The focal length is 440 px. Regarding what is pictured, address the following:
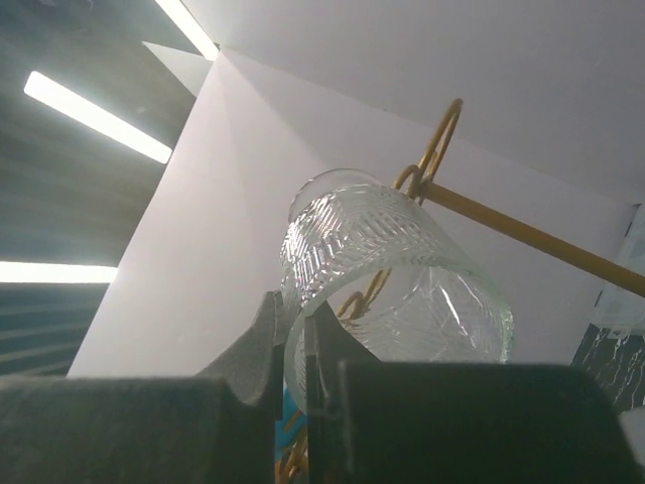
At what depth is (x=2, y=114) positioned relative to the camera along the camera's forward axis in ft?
6.200

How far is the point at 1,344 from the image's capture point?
95.41 inches

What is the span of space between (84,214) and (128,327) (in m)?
1.877

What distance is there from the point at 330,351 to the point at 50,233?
280.2 cm

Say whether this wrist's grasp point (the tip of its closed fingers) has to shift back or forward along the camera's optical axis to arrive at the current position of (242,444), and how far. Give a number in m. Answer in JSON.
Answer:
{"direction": "back", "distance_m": 0.100}

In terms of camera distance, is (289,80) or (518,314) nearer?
(518,314)

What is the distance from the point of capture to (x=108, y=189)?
2.679m

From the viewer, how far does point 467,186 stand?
35.75 inches

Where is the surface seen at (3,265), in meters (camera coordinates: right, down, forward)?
(-1.632, 0.121, 2.148)

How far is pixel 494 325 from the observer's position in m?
0.137

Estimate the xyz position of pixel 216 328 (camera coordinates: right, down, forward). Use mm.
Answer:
(-245, 198, 993)

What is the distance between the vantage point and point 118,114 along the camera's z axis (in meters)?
2.517

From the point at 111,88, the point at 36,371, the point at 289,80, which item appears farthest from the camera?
the point at 36,371

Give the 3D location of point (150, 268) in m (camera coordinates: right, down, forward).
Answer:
(-0.417, 0.065, 1.040)

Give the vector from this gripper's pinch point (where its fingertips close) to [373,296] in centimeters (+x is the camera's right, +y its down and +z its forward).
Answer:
(3.4, 0.3, 2.5)

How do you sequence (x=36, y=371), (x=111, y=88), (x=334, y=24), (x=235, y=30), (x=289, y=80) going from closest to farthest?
(x=334, y=24) < (x=235, y=30) < (x=289, y=80) < (x=111, y=88) < (x=36, y=371)

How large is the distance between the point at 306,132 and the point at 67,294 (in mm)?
2465

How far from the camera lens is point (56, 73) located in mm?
2051

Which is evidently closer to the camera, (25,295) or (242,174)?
(242,174)

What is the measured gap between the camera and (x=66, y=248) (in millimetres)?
2572

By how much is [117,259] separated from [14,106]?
134.3cm

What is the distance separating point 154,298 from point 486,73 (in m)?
0.841

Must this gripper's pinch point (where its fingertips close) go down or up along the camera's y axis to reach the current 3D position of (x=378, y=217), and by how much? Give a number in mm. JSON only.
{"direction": "up", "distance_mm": 27}

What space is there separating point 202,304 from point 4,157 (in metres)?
1.654

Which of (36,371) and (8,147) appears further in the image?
(36,371)

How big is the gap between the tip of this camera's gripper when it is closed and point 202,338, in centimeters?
91.3

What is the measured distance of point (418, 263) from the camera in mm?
121
